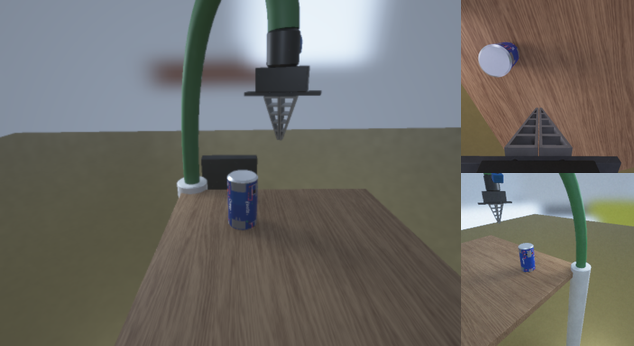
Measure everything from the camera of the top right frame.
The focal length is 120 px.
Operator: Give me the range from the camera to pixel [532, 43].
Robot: 335 mm.
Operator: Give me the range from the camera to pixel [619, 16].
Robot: 330 mm.
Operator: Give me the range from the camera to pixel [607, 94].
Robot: 421 mm.
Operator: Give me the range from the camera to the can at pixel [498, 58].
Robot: 226 mm.
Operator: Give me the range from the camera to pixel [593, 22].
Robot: 329 mm.
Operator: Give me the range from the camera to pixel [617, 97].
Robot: 430 mm.
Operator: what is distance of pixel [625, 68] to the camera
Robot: 390 mm.
